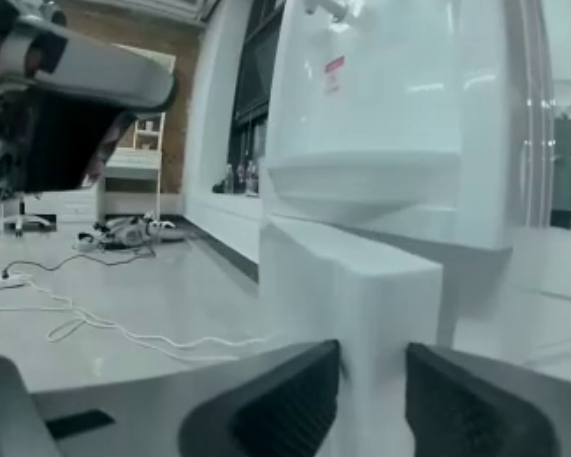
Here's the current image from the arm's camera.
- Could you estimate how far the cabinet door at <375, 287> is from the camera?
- About 9.9 cm.
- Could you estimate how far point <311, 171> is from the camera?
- About 20.1 cm.
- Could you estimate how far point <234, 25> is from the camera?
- About 227.7 cm.
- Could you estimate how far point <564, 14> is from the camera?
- About 33.0 cm.
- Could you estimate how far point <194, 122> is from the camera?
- About 277.9 cm.
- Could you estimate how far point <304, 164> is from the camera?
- About 20.1 cm.
